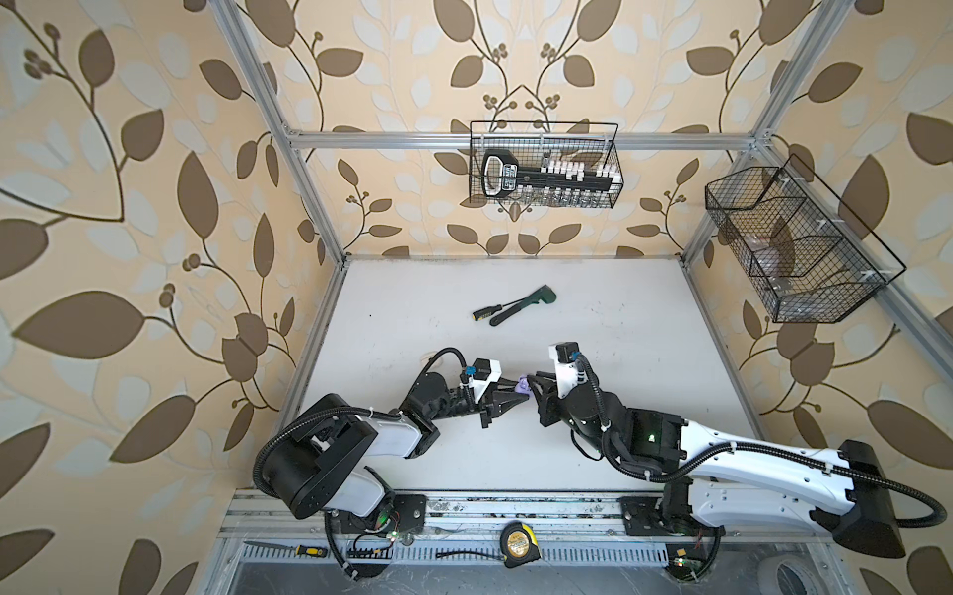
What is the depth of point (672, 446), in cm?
50.1
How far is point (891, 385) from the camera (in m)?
0.640
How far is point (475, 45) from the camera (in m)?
0.789
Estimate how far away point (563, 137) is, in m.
0.914
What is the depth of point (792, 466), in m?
0.442
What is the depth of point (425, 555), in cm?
71.1
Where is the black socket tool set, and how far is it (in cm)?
(502, 175), 84.8 cm
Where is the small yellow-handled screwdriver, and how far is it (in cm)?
(317, 552), 70.0 cm
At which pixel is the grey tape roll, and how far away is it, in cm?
(776, 577), 65.4 cm
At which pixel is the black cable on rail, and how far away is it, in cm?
(455, 552), 71.6 cm
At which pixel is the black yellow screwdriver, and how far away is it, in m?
(481, 314), 1.058 m
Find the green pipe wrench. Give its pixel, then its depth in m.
(544, 294), 1.109 m
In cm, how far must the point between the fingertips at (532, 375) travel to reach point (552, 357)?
10.2
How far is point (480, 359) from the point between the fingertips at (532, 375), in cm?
12.0
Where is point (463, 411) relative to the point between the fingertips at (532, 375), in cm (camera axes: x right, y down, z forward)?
-13.5, 6.7, -1.4
